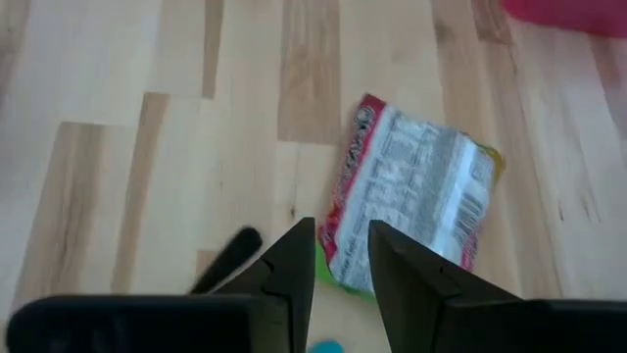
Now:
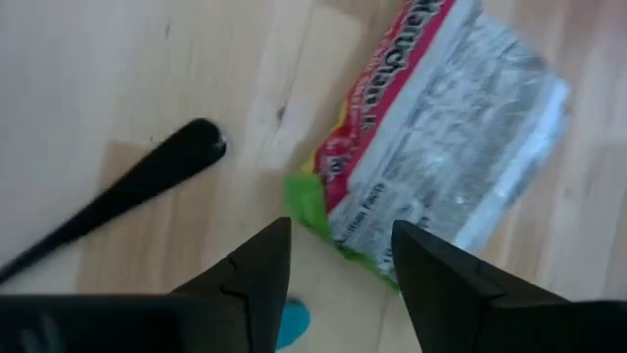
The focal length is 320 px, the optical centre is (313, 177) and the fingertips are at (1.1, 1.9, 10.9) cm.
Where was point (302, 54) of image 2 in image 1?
[298, 175]
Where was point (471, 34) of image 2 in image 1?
[393, 134]
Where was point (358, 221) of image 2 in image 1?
[347, 265]
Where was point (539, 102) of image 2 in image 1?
[454, 156]
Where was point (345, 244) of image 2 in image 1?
[343, 283]
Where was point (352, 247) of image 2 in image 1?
[349, 284]
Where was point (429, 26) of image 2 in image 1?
[365, 138]
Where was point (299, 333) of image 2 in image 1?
out of view
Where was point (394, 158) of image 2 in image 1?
[358, 220]
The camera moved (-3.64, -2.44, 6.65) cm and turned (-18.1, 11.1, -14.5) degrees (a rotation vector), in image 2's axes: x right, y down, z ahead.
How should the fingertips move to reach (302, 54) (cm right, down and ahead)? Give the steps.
Same point in image 1: (298, 175)
Lens distortion: small
With the camera's turn undone = (298, 175) rotated by (18.1, -11.1, 14.5) degrees = (247, 57)
Disparity in x = 247 - 302 = -55 px
Pixels from centre = 247 - 313 = -66 px
Depth = (focal length * move right - pixels from centre * move ahead) / disparity = (320 * (-3.64) - (-66) * 6.65) / (-55) = (-1164.8 - (-438.9)) / (-55) = -725.9 / (-55) = 13.2 cm
Right of the camera = (x - centre x) * depth / focal length = (302 - 313) * 13.2 / 320 = -0.5 cm
Down from the camera = (y - centre y) * depth / focal length = (54 - 177) * 13.2 / 320 = -5.1 cm
From the fingertips = (right, down, depth) - fingertips = (-0.5, -5.1, 13.2) - (1.1, 1.9, 10.9) = (-1.6, -7.0, 2.3) cm
Would the fingertips close on that exact spot? no
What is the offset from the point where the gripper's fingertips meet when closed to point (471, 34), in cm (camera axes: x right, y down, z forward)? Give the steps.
Same point in image 1: (393, 134)
Lens distortion: small
With the camera's turn undone = (393, 134) rotated by (18.1, -11.1, 14.5) degrees = (356, 43)
Disparity in x = 356 - 471 = -115 px
Pixels from centre = 356 - 313 = 43 px
Depth = (focal length * move right - pixels from centre * move ahead) / disparity = (320 * (-3.64) - 43 * 6.65) / (-115) = (-1164.8 - 285.95) / (-115) = -1450.75 / (-115) = 12.6 cm
Right of the camera = (x - centre x) * depth / focal length = (471 - 313) * 12.6 / 320 = 6.2 cm
Down from the camera = (y - centre y) * depth / focal length = (34 - 177) * 12.6 / 320 = -5.6 cm
From the fingertips = (right, down, depth) - fingertips = (6.2, -5.6, 12.6) - (1.1, 1.9, 10.9) = (5.1, -7.5, 1.7) cm
Would the fingertips close on that exact spot? no
